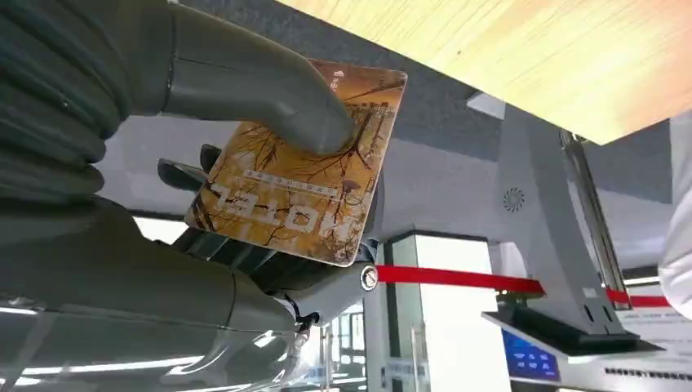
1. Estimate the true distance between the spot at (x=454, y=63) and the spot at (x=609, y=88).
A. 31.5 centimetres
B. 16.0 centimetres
B
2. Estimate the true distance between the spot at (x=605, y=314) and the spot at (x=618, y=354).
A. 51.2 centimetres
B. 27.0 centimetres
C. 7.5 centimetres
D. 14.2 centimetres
D
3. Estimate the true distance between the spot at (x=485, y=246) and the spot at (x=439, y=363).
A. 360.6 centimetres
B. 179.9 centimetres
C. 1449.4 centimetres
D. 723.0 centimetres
B
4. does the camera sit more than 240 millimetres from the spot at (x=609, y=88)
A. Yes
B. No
A
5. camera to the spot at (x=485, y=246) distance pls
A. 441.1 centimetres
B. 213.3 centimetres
A
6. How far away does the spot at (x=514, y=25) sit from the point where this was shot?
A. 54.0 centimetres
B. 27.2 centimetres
B
